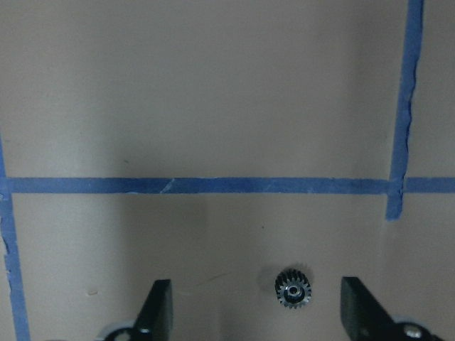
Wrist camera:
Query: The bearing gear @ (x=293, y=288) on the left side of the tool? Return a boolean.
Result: False
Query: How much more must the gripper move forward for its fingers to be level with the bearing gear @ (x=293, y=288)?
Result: About 3.0 cm.
